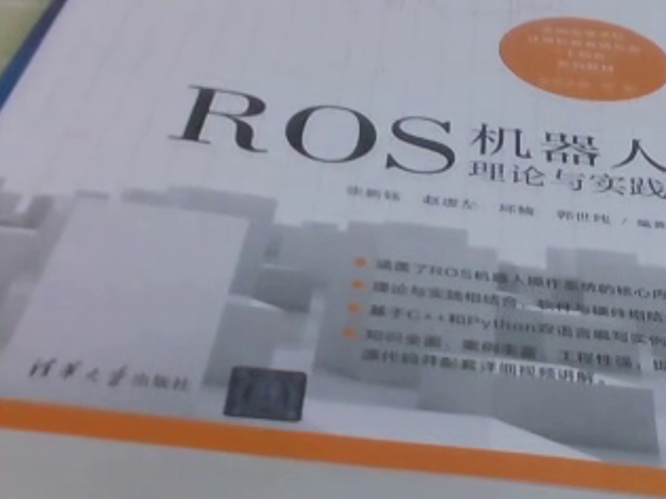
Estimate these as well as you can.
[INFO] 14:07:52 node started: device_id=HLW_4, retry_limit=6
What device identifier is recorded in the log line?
The recorded device identifier is HLW_4.
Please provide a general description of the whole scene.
A book with a mostly white and grey cover fills most of the view, seen at an angle and slightly blurred. The cover bears the large letters "ROS" alongside Chinese text, an orange oval near the top, and an orange band near the bottom. Pale grey block shapes are printed across its lower part.
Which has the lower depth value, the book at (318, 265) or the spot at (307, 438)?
the spot at (307, 438)
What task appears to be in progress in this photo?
The camera appears to be viewing the front of a book at close range, and no manipulation is visible.
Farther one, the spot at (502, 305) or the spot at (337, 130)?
the spot at (337, 130)
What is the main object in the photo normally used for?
Reading and study
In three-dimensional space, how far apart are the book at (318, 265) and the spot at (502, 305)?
1.7in
